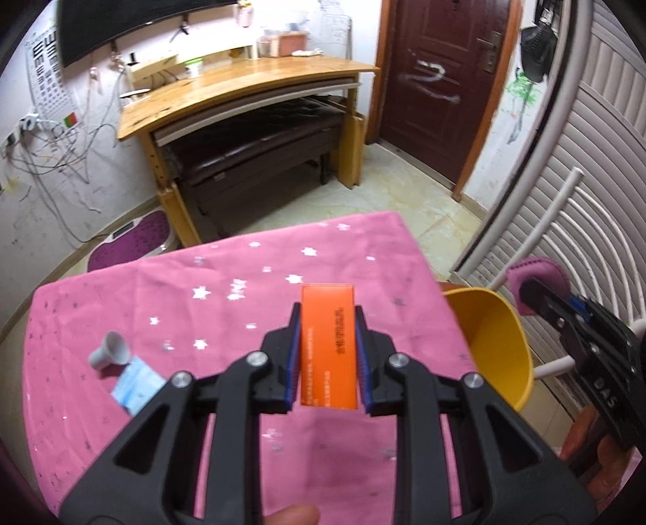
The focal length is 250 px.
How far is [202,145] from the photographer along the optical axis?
0.89m

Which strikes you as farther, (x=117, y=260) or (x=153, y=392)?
(x=117, y=260)

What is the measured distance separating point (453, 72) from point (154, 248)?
189.5 cm

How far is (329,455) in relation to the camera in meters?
0.14

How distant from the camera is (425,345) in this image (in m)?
0.19

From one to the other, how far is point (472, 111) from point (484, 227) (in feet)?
2.75

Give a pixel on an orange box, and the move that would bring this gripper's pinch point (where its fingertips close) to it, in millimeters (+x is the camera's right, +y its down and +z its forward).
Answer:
(329, 343), offset (1, 2, -32)

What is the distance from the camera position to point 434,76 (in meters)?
1.14

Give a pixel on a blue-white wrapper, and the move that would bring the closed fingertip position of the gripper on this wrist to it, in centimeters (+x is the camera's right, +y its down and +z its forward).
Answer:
[137, 386], offset (-15.9, 7.6, 1.2)

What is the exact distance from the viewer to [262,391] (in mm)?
68

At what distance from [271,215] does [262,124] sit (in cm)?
49.1

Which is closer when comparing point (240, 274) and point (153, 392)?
point (153, 392)

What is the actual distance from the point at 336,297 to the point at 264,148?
100.0 centimetres

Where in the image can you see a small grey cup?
[110,349]

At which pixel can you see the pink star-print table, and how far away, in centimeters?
[170, 295], 20.8 centimeters

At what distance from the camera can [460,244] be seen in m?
1.25

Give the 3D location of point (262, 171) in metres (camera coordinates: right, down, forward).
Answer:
(-0.284, -0.368, 1.026)

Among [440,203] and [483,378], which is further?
[440,203]

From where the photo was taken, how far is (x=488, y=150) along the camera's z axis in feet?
3.64

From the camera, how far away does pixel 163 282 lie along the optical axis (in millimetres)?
215

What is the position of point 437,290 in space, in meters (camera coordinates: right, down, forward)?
(0.107, 0.034, 0.225)
